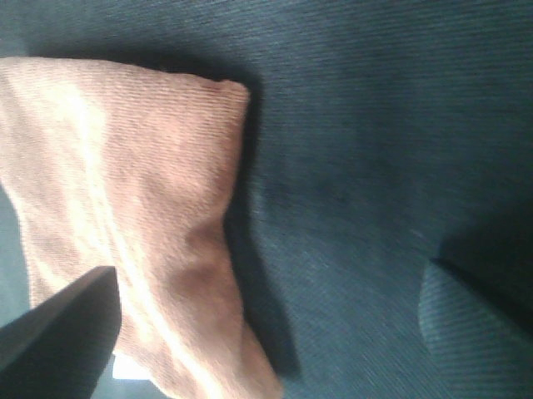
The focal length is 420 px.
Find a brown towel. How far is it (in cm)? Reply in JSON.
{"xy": [119, 154], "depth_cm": 15.8}
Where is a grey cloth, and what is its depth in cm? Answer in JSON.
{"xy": [389, 137], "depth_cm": 12.2}
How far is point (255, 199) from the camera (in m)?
0.159
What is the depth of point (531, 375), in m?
0.073
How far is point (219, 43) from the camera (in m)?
0.147
